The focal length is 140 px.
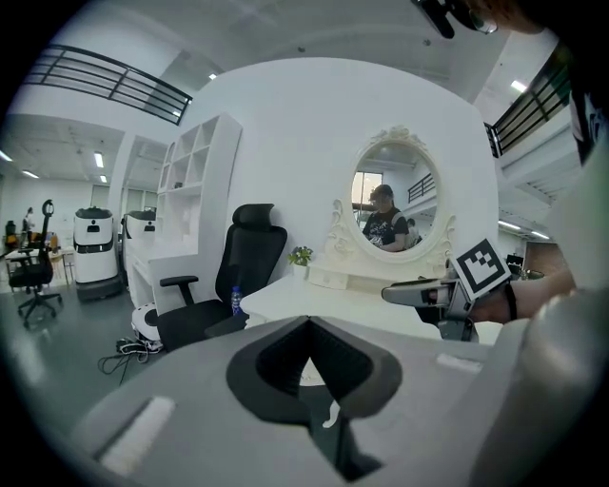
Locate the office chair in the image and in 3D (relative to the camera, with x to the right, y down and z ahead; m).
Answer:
[249, 256], at (-0.339, 0.072, 0.826)

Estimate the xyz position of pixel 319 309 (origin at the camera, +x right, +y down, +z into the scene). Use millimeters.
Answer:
(41, 207, 431)

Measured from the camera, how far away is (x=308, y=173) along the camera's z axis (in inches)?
32.48

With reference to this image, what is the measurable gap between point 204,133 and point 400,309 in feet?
5.849

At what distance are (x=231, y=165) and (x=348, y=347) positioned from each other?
1366 mm

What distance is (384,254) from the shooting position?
0.619m

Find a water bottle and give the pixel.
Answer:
[235, 301]

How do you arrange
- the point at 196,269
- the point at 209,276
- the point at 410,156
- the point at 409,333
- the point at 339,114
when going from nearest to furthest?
1. the point at 409,333
2. the point at 410,156
3. the point at 339,114
4. the point at 196,269
5. the point at 209,276

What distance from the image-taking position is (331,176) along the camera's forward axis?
776 mm

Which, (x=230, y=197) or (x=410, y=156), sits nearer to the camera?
(x=410, y=156)

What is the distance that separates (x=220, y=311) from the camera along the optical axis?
76.9 cm

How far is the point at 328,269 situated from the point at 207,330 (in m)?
0.503

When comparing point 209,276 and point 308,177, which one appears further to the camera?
point 209,276

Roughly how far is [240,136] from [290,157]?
62.8cm

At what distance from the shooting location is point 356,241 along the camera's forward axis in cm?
66.2

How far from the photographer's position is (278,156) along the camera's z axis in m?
0.896

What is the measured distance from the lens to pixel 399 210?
0.625 metres

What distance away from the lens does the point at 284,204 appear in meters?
0.892

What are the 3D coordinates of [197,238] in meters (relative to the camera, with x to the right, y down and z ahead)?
(-0.767, -0.043, 0.872)
